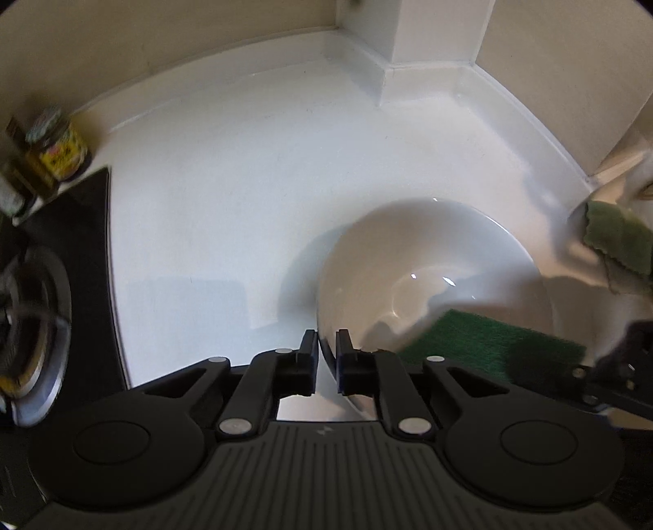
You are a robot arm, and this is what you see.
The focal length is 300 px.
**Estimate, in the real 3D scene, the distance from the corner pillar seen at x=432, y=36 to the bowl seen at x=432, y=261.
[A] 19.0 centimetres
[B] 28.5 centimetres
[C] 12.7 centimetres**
B

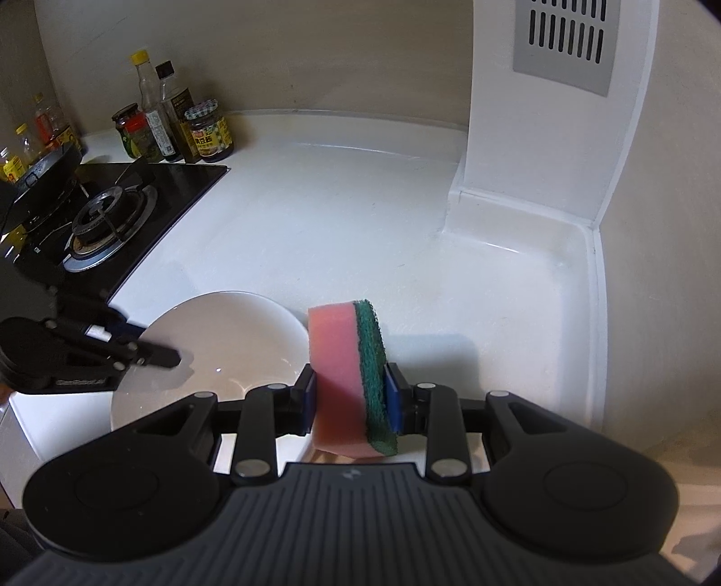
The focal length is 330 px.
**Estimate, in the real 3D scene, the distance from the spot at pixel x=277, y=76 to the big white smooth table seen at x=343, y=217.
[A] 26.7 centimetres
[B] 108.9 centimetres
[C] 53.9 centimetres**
A

